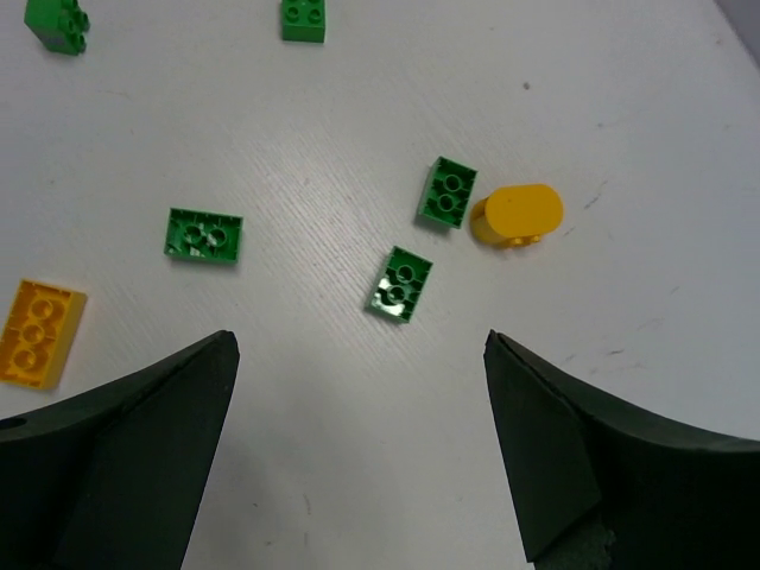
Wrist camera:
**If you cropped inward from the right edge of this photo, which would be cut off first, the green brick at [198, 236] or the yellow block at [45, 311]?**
the green brick

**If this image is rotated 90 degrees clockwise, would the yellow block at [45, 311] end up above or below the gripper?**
above

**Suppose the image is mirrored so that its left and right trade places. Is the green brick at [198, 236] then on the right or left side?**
right

